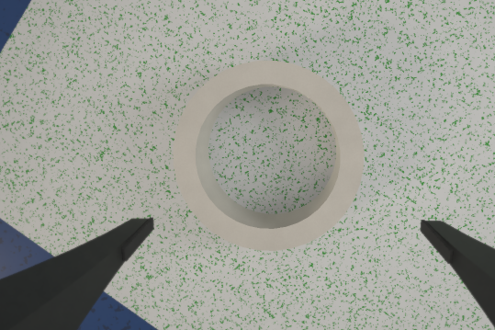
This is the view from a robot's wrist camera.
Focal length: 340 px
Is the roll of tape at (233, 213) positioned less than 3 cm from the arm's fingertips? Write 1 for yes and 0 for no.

0

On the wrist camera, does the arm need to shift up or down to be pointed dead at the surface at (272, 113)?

up

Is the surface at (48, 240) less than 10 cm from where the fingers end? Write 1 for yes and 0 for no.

0

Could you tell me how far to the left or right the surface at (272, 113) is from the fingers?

0.8 cm left

